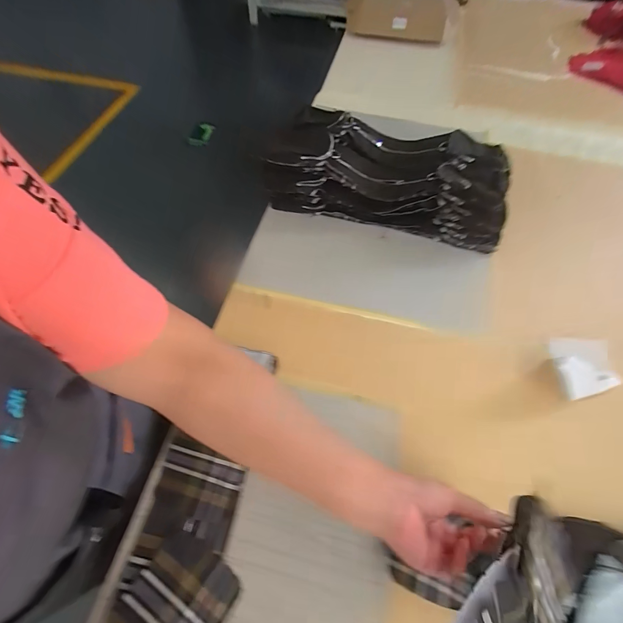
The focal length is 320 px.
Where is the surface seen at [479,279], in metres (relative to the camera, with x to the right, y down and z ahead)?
(0.355, -0.068, 0.680)

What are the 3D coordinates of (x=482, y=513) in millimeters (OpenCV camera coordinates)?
(166, 196, 313)

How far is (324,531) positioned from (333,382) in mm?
220

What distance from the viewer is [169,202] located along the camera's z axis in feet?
6.996

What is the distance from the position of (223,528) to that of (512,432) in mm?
503

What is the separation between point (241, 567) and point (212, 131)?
2170mm

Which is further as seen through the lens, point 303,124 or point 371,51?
point 371,51

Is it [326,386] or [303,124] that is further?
[303,124]

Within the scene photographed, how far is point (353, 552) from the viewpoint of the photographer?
444 millimetres

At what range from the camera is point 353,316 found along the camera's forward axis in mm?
636

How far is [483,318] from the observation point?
65.7 centimetres

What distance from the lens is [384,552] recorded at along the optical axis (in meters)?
0.436

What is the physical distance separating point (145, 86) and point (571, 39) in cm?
187.2

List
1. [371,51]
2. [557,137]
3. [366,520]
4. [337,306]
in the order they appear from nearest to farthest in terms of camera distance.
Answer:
1. [366,520]
2. [337,306]
3. [557,137]
4. [371,51]

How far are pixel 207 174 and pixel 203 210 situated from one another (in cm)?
22.0

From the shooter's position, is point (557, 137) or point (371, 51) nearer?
point (557, 137)

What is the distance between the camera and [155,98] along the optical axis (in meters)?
1.742

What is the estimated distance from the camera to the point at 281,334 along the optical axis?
0.612 meters

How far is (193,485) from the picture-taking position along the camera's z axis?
0.474 meters

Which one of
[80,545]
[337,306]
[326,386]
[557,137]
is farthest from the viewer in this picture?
[557,137]

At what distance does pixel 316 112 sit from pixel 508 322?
640mm

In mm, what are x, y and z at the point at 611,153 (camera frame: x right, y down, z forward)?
(769, -405, 826)

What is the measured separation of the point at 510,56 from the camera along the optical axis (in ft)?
3.850
